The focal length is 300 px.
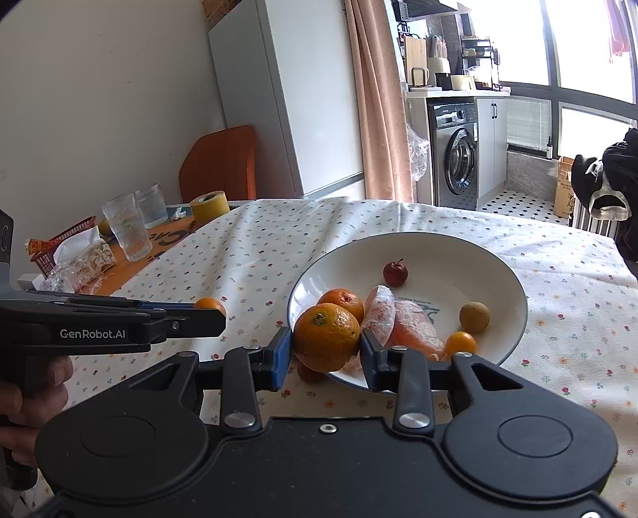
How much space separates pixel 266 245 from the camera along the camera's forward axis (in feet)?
1.495

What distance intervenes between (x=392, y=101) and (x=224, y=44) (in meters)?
0.803

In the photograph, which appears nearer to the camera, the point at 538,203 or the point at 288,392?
the point at 288,392

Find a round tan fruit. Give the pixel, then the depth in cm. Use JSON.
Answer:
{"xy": [473, 317], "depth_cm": 22.5}

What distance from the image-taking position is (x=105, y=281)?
1.475ft

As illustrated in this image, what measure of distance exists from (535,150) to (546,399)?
2.902m

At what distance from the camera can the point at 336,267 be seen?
316 mm

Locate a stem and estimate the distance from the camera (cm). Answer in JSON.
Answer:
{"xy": [400, 261], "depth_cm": 29.9}

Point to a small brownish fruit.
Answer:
(309, 373)

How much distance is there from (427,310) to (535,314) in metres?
0.114

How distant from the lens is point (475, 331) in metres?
0.225

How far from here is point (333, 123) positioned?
1082mm

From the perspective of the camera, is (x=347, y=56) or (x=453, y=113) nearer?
(x=347, y=56)

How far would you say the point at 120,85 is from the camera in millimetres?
907

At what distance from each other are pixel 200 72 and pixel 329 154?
2.615ft

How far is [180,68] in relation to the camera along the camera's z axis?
1.059 meters

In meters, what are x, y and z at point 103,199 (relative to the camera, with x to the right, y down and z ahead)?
(-1.012, -0.285, 1.039)

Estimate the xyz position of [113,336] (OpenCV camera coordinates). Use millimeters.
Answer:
(-98, 34, 107)

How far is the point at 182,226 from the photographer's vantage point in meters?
0.619

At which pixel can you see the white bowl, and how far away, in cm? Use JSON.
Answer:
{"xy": [507, 275], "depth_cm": 24.2}

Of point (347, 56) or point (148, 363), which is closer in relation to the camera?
point (148, 363)
